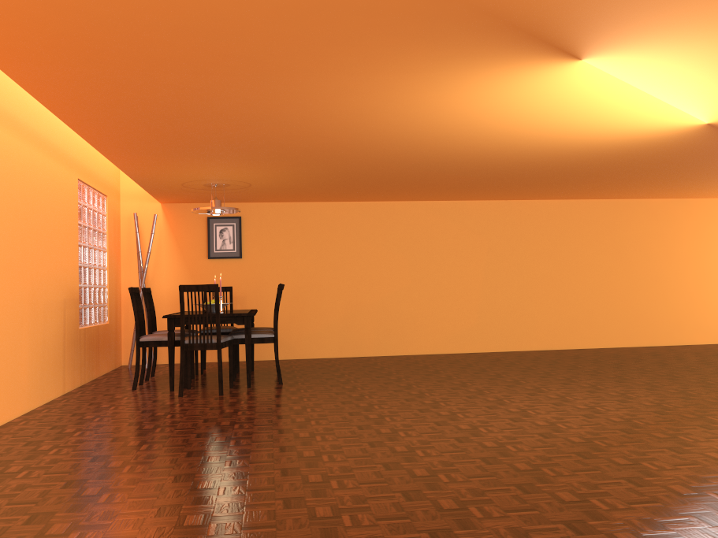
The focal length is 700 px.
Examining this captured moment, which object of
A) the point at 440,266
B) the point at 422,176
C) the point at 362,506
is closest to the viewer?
the point at 362,506

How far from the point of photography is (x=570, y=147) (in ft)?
16.5

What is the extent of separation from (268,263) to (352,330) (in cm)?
118

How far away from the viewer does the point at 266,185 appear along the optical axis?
252 inches

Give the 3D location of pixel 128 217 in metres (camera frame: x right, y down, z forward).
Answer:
(-2.46, -0.55, 7.42)

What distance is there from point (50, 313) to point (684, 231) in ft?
22.6

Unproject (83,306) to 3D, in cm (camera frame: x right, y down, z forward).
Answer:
(-234, 32, 592)

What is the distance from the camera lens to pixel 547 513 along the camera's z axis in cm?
224

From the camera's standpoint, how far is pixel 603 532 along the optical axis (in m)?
2.07

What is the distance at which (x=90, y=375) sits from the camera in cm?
604

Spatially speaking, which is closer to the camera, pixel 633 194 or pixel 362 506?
pixel 362 506

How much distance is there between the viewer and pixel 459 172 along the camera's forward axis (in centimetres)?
595

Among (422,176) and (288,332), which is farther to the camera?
(288,332)

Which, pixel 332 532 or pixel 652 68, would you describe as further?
pixel 652 68

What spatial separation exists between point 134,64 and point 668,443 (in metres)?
2.89

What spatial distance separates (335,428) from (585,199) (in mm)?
5405

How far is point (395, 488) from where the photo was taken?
2.56 m

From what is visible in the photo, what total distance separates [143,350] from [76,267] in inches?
34.0

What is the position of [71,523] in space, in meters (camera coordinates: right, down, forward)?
(-0.93, 0.82, 2.25)

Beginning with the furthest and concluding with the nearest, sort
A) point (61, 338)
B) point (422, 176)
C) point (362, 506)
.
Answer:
point (422, 176) > point (61, 338) > point (362, 506)

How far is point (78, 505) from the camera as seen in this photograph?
8.02 feet

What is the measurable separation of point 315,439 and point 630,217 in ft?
19.6

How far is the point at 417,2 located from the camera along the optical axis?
7.88 ft
